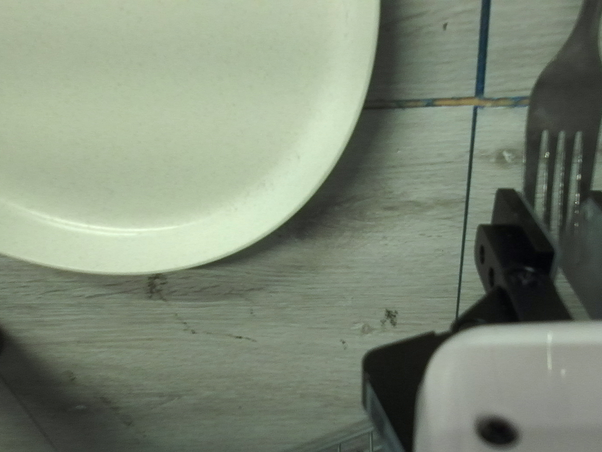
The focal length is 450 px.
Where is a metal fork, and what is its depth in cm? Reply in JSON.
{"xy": [568, 93], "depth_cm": 16.9}
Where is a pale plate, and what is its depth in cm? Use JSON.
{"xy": [164, 110], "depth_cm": 20.3}
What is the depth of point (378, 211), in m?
0.236
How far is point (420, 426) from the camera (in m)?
0.074
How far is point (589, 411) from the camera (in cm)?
6.7
